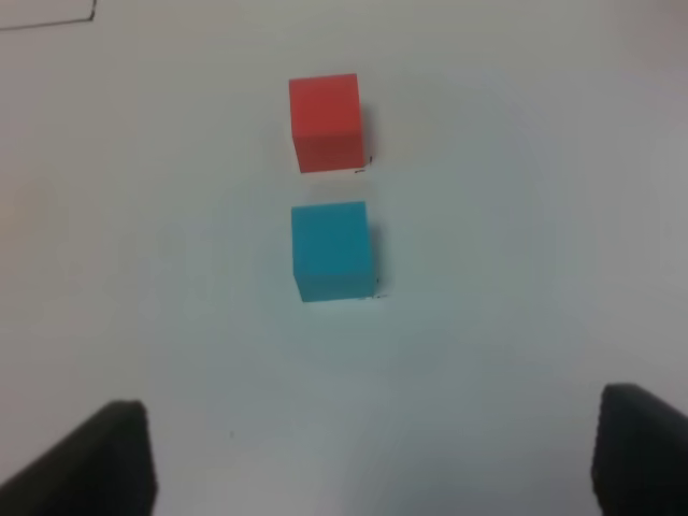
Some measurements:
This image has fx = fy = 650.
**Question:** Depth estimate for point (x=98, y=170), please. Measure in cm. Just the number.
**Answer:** 41.3

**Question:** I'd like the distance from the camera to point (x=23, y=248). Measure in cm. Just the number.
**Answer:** 39.1

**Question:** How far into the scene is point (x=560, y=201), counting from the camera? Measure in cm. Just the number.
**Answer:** 38.1

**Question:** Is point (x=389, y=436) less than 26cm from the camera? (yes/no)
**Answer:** No.

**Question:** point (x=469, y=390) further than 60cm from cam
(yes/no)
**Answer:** No.

